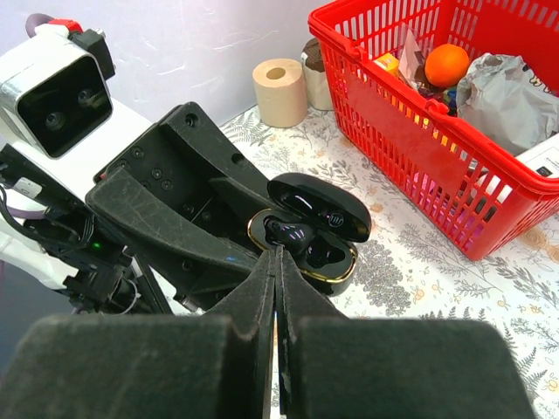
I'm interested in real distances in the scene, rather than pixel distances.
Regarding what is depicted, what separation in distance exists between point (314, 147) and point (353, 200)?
57.9 cm

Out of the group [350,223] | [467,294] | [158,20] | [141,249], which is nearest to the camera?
[350,223]

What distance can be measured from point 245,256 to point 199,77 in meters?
0.687

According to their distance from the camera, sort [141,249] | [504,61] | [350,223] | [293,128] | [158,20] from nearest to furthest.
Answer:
[350,223] → [141,249] → [504,61] → [158,20] → [293,128]

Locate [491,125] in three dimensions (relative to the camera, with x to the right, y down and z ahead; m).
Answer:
(0.322, -0.134, 0.516)

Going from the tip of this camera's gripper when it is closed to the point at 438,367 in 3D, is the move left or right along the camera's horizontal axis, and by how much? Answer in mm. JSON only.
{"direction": "right", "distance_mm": 16}

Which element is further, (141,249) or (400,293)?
(400,293)

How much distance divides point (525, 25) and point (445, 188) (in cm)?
32.2

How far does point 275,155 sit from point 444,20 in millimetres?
419

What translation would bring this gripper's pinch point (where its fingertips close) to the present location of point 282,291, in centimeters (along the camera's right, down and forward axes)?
(0.2, 0.3, -5.3)

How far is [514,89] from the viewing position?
506 mm

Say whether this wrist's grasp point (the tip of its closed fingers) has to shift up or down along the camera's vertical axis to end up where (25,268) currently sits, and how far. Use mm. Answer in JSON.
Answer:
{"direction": "down", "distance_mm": 51}

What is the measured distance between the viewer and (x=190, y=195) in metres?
0.197

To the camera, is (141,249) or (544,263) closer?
(141,249)

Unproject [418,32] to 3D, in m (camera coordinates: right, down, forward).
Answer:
(0.271, -0.353, 0.663)

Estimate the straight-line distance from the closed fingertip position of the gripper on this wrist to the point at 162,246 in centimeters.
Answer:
5.6

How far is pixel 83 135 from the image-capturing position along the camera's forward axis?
0.173 metres

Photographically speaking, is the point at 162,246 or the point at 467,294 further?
the point at 467,294

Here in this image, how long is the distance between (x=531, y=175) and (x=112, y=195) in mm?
350

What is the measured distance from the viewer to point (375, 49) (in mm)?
645

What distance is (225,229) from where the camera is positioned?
21.1 centimetres

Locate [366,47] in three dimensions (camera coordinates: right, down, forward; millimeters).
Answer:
(161, -307, 632)

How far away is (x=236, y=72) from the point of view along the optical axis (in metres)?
0.793

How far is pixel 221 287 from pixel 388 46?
640mm

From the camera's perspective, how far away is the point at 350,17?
575mm

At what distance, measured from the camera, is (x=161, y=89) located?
0.718 m

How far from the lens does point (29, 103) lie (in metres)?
0.137
